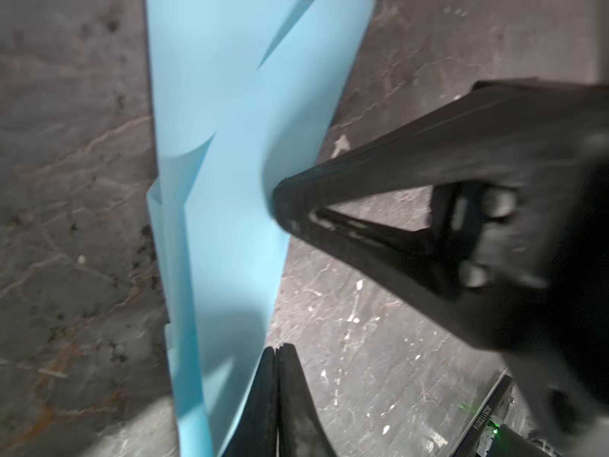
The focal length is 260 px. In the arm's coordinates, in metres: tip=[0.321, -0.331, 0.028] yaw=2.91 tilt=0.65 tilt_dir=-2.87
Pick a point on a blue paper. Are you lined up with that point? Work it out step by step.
Blue paper: at (252, 62)
Where the gripper would land if it went straight down: (257, 342)
Offset right in the image ≈ -0.002 m
Offset up in the image ≈ 0.098 m
Image right, in the arm's axes = (cos(yaw), sin(yaw)) = (cos(2.91), sin(2.91)) = (-0.973, 0.230)
Image up, in the arm's axes = (-sin(yaw), cos(yaw)) = (-0.230, -0.973)
Move = offset right · image right + offset up · image up = -0.002 · (-0.973, 0.230) + 0.098 · (-0.230, -0.973) = (-0.021, -0.096) m
Target = tip + move = (0.321, -0.331) + (-0.021, -0.096) = (0.300, -0.427) m
Length of the move = √((-0.021)² + (-0.096)²) = 0.098 m
Lined up (within 0.02 m)? 0.098 ≥ 0.02, so no
